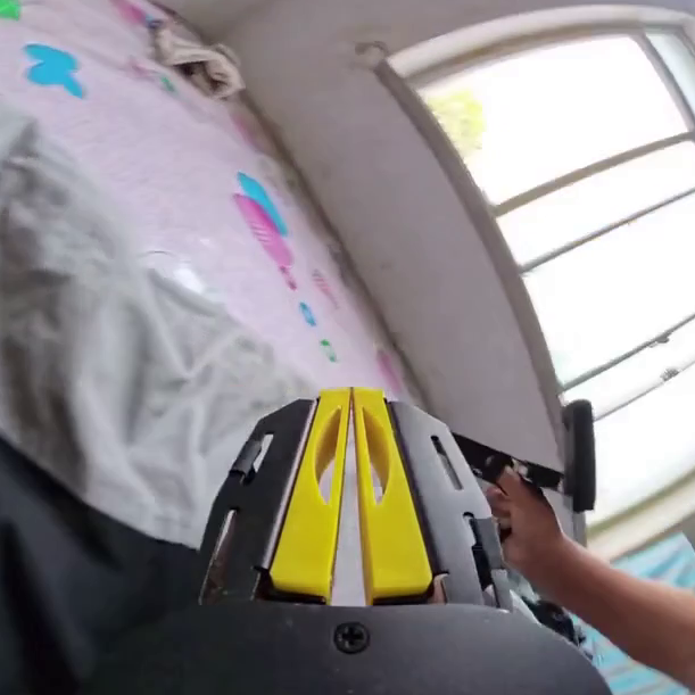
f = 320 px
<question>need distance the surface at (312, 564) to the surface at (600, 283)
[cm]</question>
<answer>About 158.3 cm.</answer>
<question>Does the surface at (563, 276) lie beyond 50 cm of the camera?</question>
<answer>Yes.</answer>
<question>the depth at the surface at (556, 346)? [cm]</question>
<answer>About 125.8 cm.</answer>
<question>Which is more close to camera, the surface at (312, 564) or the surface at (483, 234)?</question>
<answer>The surface at (312, 564).</answer>
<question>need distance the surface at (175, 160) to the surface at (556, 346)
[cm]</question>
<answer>About 148.2 cm.</answer>
